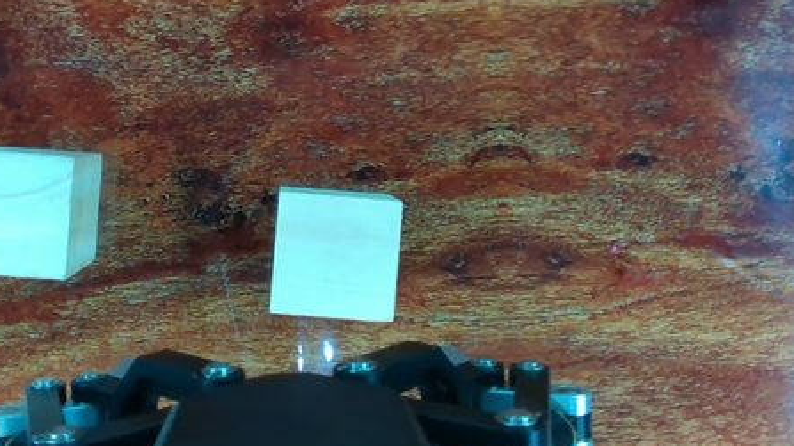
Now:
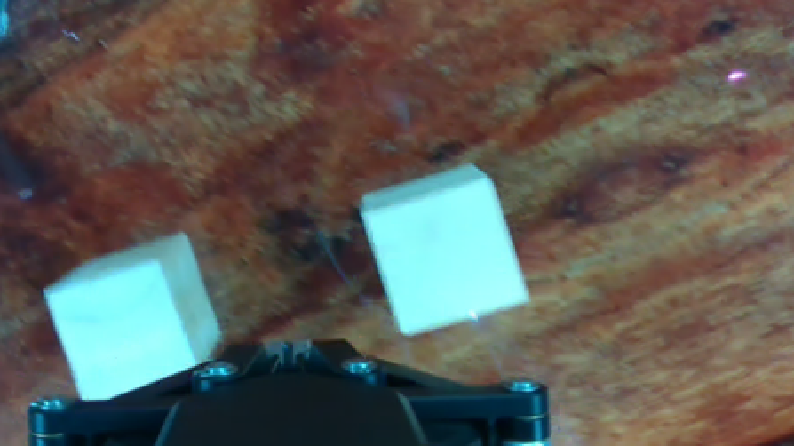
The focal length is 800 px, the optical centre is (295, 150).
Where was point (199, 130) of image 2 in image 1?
[155, 67]
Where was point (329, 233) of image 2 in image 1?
[235, 206]
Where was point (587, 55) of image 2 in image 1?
[520, 140]
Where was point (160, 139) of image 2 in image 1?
[115, 60]
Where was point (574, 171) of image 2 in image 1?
[471, 234]
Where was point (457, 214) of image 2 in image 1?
[362, 224]
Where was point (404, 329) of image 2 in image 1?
[274, 312]
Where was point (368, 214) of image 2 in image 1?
[284, 194]
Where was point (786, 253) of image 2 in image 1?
[622, 375]
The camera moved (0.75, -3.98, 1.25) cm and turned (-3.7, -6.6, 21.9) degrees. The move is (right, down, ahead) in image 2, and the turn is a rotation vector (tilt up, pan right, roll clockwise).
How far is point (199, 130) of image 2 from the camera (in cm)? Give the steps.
Same point in image 1: (155, 67)
Lens distortion: small
Without the rotation = (155, 67) rotated by (3.7, 6.6, -21.9) degrees = (215, 58)
Shift in y = 58 - 130 = -72 px
Pixels from centre = 58 - 150 = -92 px
Depth = (focal length * move down - pixels from centre * move ahead) / shift = (800 * (-3.98) - (-92) * 1.25) / (-72) = (-3184 - (-115)) / (-72) = -3069 / (-72) = 42.6 cm
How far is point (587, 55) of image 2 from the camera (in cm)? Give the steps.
Same point in image 1: (520, 140)
Lens distortion: small
Without the rotation = (520, 140) rotated by (3.7, 6.6, -21.9) degrees = (592, -17)
Shift in y = -17 - 55 = -72 px
Pixels from centre = -17 - 150 = -167 px
Depth = (focal length * move down - pixels from centre * move ahead) / shift = (800 * (-3.98) - (-167) * 1.25) / (-72) = (-3184 - (-208.75)) / (-72) = -2975.25 / (-72) = 41.3 cm
